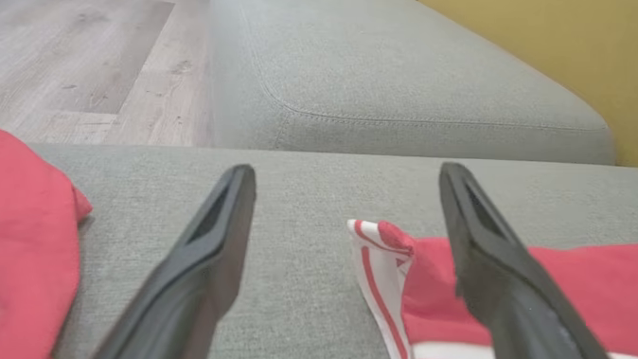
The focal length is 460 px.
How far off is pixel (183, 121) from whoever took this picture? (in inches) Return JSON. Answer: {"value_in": 45.3}
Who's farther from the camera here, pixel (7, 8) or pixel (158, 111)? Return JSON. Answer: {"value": "pixel (7, 8)"}
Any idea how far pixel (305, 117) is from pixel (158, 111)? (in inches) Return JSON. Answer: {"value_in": 29.8}
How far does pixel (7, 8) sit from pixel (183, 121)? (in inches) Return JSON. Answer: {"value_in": 42.0}
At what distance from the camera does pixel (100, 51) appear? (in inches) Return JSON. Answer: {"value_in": 57.3}
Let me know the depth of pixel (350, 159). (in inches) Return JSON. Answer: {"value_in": 14.6}
